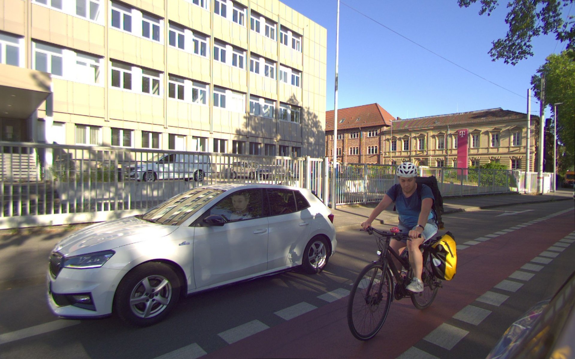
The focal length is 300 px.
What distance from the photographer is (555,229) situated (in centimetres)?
845

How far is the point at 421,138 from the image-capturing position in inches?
2234

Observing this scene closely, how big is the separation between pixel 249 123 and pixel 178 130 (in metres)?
8.71

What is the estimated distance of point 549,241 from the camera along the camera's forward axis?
6.75 m

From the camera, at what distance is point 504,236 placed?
24.3ft

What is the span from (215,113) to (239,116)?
3.04 meters

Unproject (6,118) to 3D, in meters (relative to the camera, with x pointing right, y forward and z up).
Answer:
(-18.32, 19.62, 3.66)

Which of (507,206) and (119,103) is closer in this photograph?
(507,206)

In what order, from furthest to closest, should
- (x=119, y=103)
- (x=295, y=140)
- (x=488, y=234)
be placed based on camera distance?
(x=295, y=140) → (x=119, y=103) → (x=488, y=234)

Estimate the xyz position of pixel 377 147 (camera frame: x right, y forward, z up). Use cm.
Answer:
(2176, 6896, 635)

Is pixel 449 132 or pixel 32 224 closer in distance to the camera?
pixel 32 224

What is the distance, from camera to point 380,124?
62457 millimetres

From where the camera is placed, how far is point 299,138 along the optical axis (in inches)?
1553

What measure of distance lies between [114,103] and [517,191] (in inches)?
1322

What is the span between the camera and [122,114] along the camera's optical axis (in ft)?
79.1

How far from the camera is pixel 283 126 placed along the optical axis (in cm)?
3755

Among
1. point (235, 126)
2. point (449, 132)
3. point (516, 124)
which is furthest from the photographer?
point (449, 132)

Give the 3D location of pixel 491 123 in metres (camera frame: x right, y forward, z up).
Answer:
(33.95, 48.53, 8.24)

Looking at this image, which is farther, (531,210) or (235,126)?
(235,126)

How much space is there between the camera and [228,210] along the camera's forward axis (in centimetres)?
490

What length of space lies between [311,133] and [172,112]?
65.7 ft

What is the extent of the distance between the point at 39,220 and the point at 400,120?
2577 inches

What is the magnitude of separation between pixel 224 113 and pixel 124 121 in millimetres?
9940
